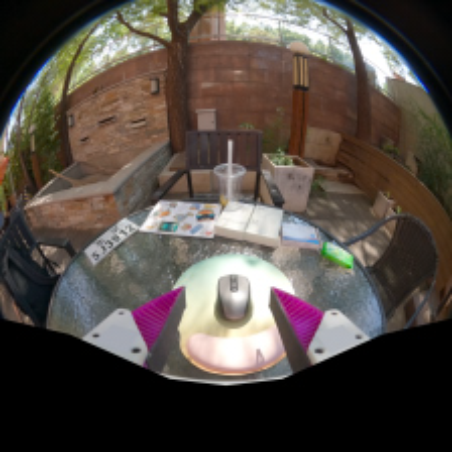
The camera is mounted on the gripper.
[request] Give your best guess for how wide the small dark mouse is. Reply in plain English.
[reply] 5 cm
